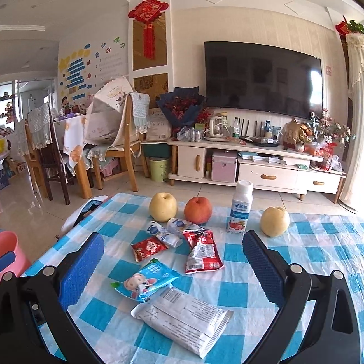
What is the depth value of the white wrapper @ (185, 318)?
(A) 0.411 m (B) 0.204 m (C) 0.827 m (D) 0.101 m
(B) 0.204 m

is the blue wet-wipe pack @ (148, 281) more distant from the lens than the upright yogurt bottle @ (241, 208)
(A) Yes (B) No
(B) No

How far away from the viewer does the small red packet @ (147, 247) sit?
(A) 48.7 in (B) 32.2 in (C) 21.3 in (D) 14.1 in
(D) 14.1 in

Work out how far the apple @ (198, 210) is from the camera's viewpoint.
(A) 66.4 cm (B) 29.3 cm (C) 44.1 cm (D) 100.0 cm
(C) 44.1 cm

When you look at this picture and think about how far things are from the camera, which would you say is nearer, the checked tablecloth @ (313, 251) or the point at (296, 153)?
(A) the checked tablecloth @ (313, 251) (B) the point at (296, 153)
(A) the checked tablecloth @ (313, 251)

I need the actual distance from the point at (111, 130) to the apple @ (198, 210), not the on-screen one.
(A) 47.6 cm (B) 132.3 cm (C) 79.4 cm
(B) 132.3 cm

